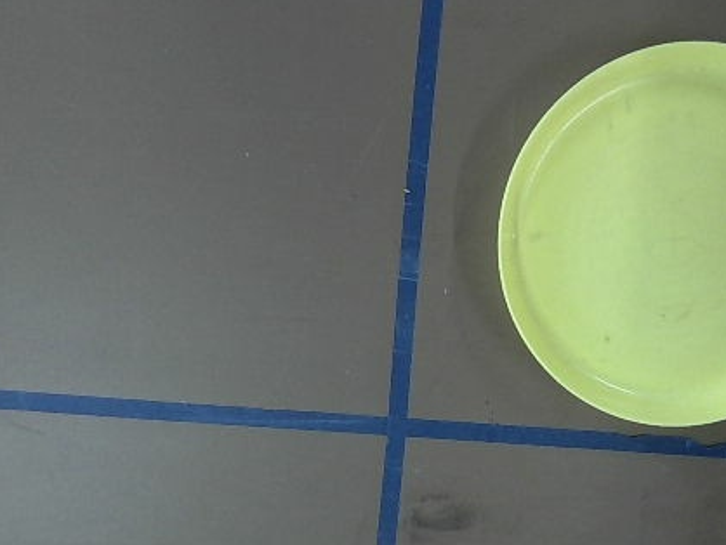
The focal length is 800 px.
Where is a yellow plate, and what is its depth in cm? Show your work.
Position in the image: (685, 228)
Edge pixels: (685, 42), (685, 424)
Apparent size = 424 − 42 = 382 px
Physical size ≈ 18.5 cm
Distance from the camera = focal length × physical size / apparent size = 800 × 18.5 / 382 = 38.7 cm
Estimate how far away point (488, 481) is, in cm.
42.0
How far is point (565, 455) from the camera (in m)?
0.419
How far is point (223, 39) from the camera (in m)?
0.379
